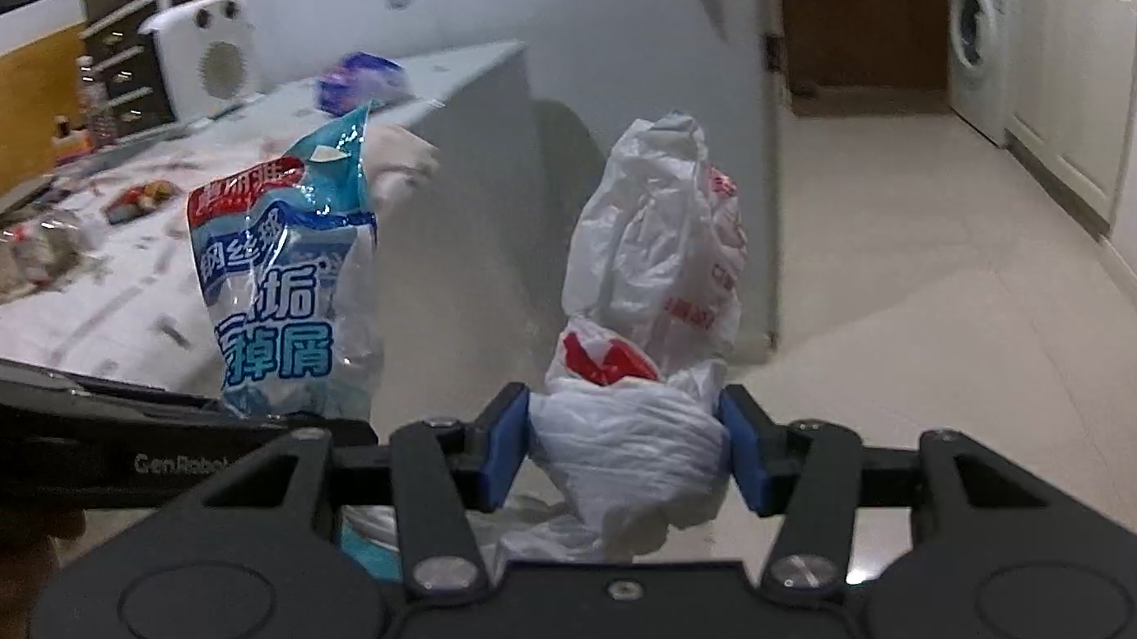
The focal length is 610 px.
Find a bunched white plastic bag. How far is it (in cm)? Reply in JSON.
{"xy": [652, 251], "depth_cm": 14.3}
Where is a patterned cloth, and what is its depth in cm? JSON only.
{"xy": [123, 284], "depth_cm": 37.0}
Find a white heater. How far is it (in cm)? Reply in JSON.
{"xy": [204, 59], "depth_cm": 87.7}
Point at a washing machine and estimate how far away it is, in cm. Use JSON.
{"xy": [981, 37], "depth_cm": 217.8}
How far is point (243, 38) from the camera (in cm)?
95.6
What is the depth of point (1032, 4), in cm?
173.0
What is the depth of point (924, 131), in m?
2.479
